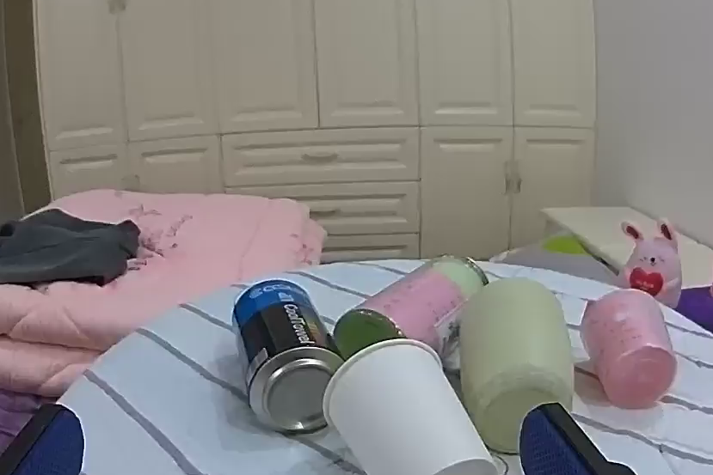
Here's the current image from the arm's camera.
<question>If the white paper cup seen at (393,404) and the pink cup seen at (627,343) are sorted by x with reverse=True, which ends up last, the pink cup seen at (627,343) or the white paper cup seen at (393,404)?</question>
<answer>the white paper cup</answer>
<question>The arm nudges the pink cup seen at (627,343) directly toward the white paper cup seen at (393,404). In which image direction does the pink cup seen at (627,343) move, right or left?</question>
<answer>left</answer>
